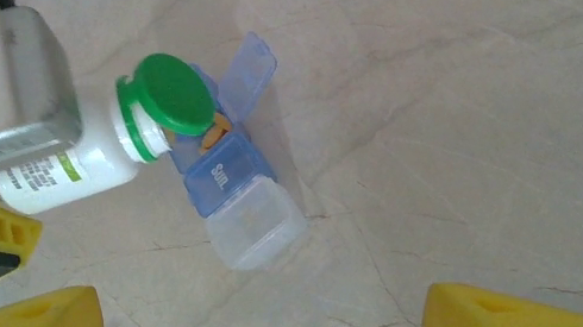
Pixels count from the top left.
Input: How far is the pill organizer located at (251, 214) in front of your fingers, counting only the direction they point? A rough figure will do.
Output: 4 inches
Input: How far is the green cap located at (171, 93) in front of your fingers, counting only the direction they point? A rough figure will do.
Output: 5 inches
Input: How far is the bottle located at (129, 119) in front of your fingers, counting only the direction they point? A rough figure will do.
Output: 4 inches
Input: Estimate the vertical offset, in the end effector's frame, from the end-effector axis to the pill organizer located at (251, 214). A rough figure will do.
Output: down 2 inches
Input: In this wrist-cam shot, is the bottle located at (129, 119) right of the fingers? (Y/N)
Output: N
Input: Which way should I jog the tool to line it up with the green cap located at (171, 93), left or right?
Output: left
